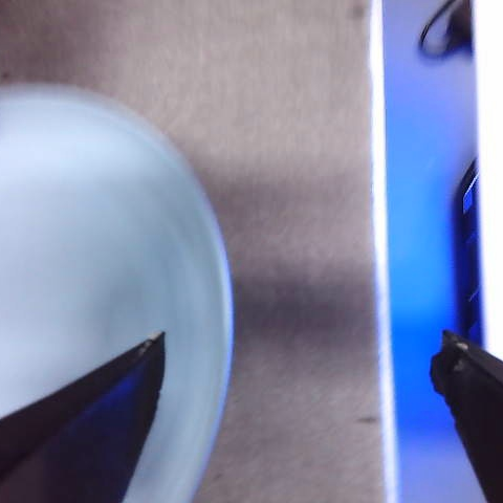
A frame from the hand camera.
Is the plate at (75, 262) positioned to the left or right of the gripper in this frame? Left
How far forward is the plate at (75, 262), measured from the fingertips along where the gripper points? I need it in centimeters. Roughly 9.0 cm
